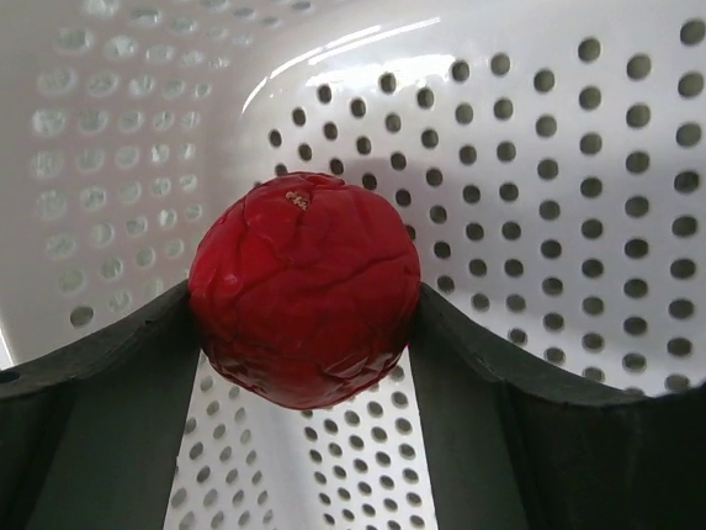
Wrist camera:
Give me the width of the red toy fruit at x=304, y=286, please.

5.8 cm

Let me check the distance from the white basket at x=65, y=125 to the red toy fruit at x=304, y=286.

7.6 cm

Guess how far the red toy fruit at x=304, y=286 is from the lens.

11.2 cm

